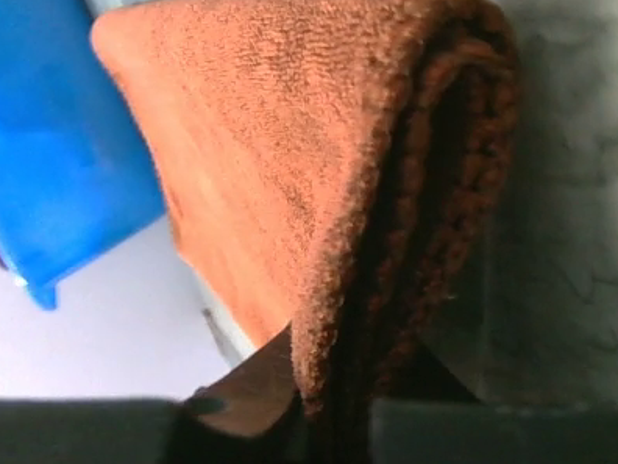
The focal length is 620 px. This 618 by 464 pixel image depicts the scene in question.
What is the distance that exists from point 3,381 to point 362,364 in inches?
31.90

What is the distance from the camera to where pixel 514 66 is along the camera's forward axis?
6.8 centimetres

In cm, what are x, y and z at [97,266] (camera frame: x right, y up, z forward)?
(-26.0, -4.2, 79.7)

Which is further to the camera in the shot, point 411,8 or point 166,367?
point 166,367

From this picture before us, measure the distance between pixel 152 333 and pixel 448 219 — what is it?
0.797 meters

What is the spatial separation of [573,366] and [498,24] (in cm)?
5.2

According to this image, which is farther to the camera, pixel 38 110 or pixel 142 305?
pixel 142 305

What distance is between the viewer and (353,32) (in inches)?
3.36

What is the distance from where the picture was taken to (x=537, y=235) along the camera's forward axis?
0.268 ft

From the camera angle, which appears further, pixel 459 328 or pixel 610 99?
pixel 459 328

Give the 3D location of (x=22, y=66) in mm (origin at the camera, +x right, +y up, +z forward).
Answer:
(-204, 119, 460)

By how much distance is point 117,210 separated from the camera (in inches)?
20.29

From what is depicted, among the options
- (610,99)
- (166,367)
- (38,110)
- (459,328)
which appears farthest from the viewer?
(166,367)

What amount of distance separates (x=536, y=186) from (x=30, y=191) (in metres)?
0.467

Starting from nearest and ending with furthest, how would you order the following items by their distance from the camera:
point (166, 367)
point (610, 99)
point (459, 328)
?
point (610, 99) < point (459, 328) < point (166, 367)

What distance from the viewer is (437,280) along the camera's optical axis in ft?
0.303

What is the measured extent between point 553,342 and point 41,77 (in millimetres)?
461

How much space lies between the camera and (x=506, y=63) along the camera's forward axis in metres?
0.068

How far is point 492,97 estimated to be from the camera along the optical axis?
0.241ft

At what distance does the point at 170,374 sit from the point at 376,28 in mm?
838

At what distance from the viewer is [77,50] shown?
47.4 cm

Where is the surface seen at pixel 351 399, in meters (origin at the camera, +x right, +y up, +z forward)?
(0.005, -0.021, 0.077)

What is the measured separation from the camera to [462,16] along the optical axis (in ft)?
0.216
